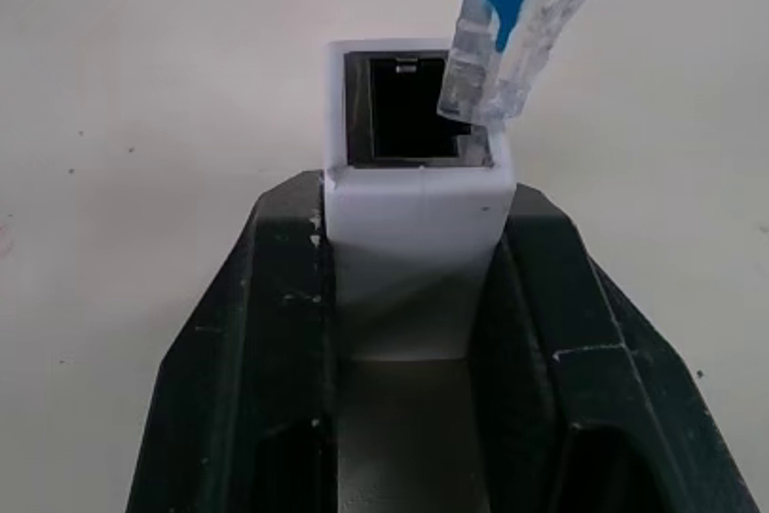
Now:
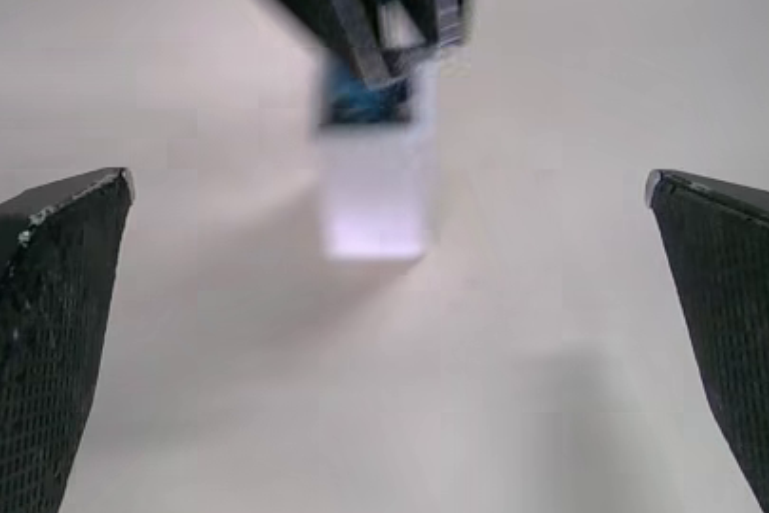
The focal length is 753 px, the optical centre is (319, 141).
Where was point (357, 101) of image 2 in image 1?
moved
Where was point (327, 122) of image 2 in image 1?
moved
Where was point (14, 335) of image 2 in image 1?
on the gripper
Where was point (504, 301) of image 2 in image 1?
hidden
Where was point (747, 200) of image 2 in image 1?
on the gripper
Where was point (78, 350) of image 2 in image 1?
on the gripper
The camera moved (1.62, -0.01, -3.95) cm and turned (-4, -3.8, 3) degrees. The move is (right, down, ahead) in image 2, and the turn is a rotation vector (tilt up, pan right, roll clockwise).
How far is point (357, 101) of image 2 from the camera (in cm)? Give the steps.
Same point in image 1: it moved, so can't triangulate
Estimated depth ≈ 10.8 cm
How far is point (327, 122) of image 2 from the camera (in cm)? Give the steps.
Same point in image 1: it moved, so can't triangulate
Estimated depth ≈ 11.2 cm
